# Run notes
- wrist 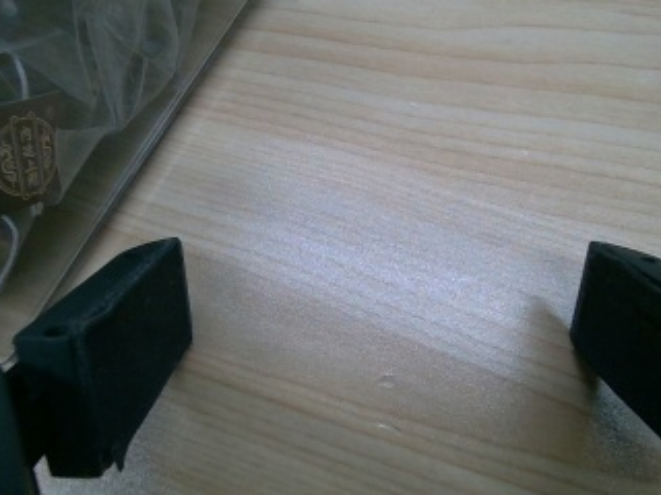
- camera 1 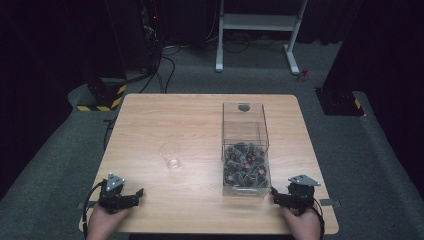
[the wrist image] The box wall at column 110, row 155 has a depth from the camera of 14 centimetres.
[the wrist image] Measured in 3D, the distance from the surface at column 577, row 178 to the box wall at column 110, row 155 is 14 centimetres.
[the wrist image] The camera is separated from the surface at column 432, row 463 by 10 centimetres.
